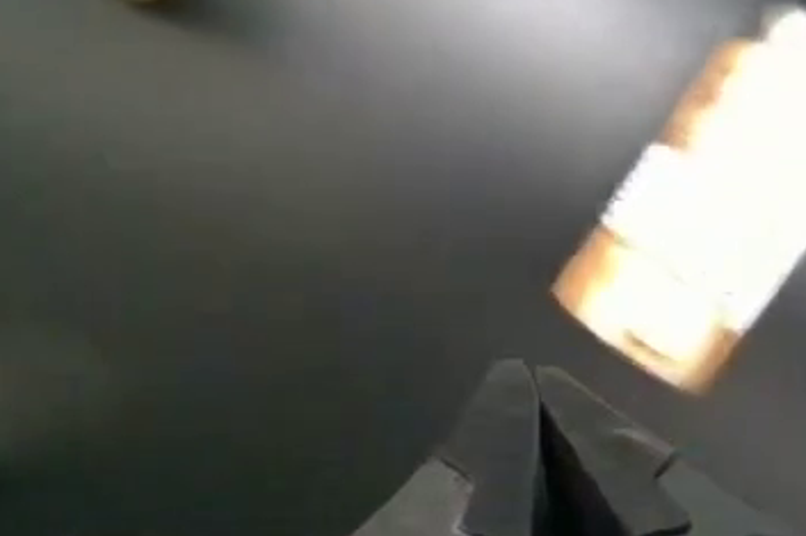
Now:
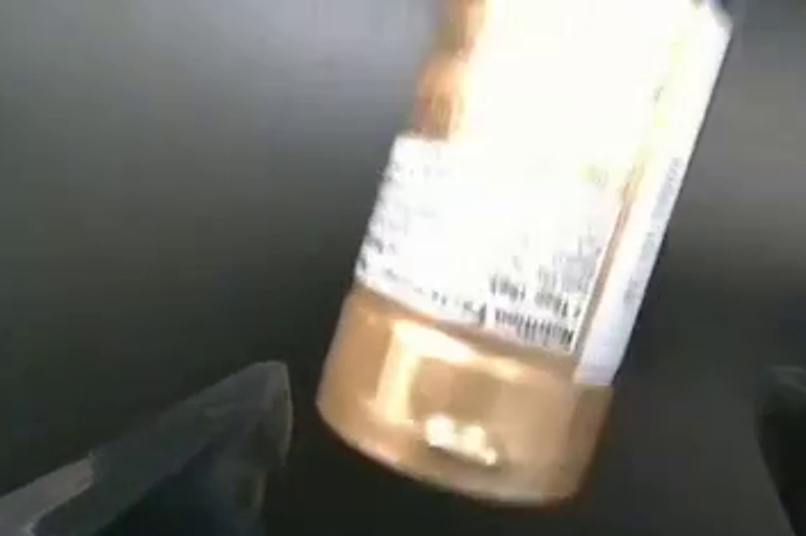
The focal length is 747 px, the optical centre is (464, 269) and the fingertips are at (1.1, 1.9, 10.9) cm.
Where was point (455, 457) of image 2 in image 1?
[644, 344]
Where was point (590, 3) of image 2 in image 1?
[802, 100]
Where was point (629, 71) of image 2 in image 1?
out of view
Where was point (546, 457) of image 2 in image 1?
[693, 363]
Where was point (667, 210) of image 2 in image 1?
out of view
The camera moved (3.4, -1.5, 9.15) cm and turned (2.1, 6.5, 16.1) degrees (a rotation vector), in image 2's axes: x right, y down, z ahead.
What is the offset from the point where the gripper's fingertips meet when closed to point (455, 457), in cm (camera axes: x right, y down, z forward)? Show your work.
Same point in image 1: (644, 344)
Lens distortion: small
Without the rotation = (644, 344) rotated by (-2.1, -6.5, -16.1) degrees = (575, 329)
Shift in y = 329 - 457 = -128 px
Pixels from centre = 329 - 269 = 60 px
Depth = (focal length * move down - pixels from centre * move ahead) / shift = (747 * (-1.5) - 60 * 9.15) / (-128) = (-1120.5 - 549) / (-128) = -1669.5 / (-128) = 13.0 cm
Right of the camera = (x - centre x) * depth / focal length = (455 - 464) * 13.0 / 747 = -0.2 cm
Down from the camera = (y - centre y) * depth / focal length = (457 - 269) * 13.0 / 747 = 3.3 cm
From the fingertips = (right, down, depth) - fingertips = (-0.2, 3.3, 13.0) - (1.1, 1.9, 10.9) = (-1.3, 1.4, 2.1) cm
Is that point where the fingertips would close? no
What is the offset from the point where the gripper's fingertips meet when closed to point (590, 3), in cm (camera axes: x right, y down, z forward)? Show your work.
Same point in image 1: (802, 100)
Lens distortion: small
Without the rotation = (802, 100) rotated by (-2.1, -6.5, -16.1) degrees = (650, 63)
Shift in x = 650 - 590 = 60 px
Pixels from centre = 650 - 464 = 186 px
Depth = (focal length * move right - pixels from centre * move ahead) / shift = (747 * 3.4 - 186 * 9.15) / 60 = (2539.8 - 1701.9) / 60 = 837.9 / 60 = 14.0 cm
Right of the camera = (x - centre x) * depth / focal length = (590 - 464) * 14.0 / 747 = 2.4 cm
Down from the camera = (y - centre y) * depth / focal length = (3 - 269) * 14.0 / 747 = -5.0 cm
From the fingertips = (right, down, depth) - fingertips = (2.4, -5.0, 14.0) - (1.1, 1.9, 10.9) = (1.3, -6.9, 3.1) cm
Is that point where the fingertips would close? no
